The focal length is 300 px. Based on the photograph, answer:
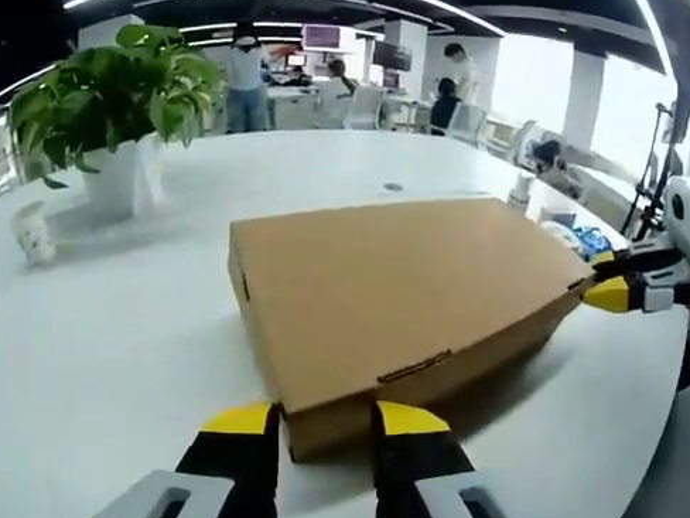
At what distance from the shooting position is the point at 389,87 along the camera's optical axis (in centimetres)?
352.9

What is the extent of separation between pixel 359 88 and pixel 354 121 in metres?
0.329

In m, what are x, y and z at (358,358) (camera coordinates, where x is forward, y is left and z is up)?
(0.119, -0.006, -0.041)

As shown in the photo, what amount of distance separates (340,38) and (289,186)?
3.279 metres

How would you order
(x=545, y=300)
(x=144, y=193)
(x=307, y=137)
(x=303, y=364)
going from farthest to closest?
(x=307, y=137), (x=144, y=193), (x=545, y=300), (x=303, y=364)

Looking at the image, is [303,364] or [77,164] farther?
[77,164]

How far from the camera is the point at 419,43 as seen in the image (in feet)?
16.492

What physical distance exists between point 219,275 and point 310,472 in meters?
0.221

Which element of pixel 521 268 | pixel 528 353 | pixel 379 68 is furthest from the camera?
pixel 379 68

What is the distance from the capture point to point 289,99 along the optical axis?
2.780 meters

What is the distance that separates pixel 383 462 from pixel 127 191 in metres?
0.488

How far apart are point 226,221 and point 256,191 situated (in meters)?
0.113

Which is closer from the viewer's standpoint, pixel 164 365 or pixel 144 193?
pixel 164 365

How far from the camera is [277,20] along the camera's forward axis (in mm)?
4823

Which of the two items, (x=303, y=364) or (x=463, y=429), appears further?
(x=463, y=429)

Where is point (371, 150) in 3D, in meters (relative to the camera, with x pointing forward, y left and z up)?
(0.804, -0.077, 0.303)

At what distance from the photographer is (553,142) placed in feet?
11.757

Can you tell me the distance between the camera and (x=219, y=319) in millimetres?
251

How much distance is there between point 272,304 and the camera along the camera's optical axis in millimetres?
140

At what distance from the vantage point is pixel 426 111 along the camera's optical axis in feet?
11.963

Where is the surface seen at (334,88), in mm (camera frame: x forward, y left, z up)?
(2576, 71, 1654)

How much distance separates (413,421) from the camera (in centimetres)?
9.2

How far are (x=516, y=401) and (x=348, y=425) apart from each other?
17.4 cm
